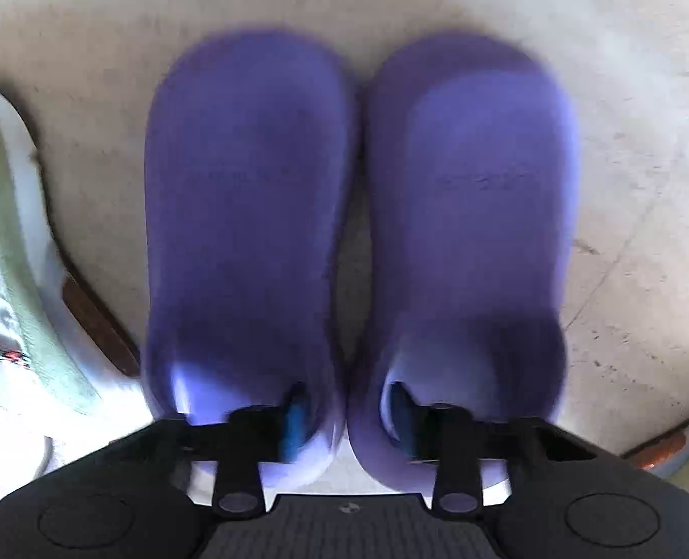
[request] I'd like to know which is nearer the camera: the surface at 630,50 or the surface at 127,498.
A. the surface at 127,498
B. the surface at 630,50
[reply] A
[request] Which is the far one, the surface at 623,171 or the surface at 74,512?
A. the surface at 74,512
B. the surface at 623,171
[reply] B
[request] Quick one: depth of the surface at 632,321?
A. 105 millimeters
B. 41 millimeters
C. 167 millimeters
D. 66 millimeters
[reply] C
[request] What's the distance from my viewpoint to the surface at 673,244?
A. 96 millimeters
B. 143 millimeters
C. 64 millimeters
D. 213 millimeters
[reply] B
[request] Guess how far the surface at 640,304 is from the lens.
A. 734 millimeters
B. 345 millimeters
C. 162 millimeters
[reply] C
[request] I need the actual distance from the surface at 630,50 to the surface at 74,512, not the on-screen one.
A. 107 millimeters
B. 230 millimeters
[reply] B
[request] Using depth, how far is the surface at 632,321 from the surface at 673,244?
A. 28 millimeters
B. 52 millimeters
[reply] B
